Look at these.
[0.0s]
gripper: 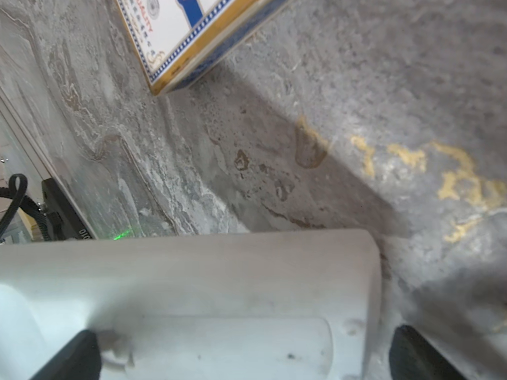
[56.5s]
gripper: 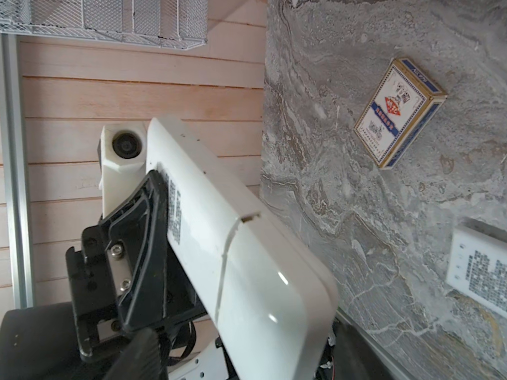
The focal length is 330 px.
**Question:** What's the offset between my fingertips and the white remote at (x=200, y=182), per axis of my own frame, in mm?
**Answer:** 15 mm to the left, 20 mm up, 51 mm forward

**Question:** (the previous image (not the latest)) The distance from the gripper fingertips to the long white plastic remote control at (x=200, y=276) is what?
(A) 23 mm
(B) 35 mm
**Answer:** (A) 23 mm

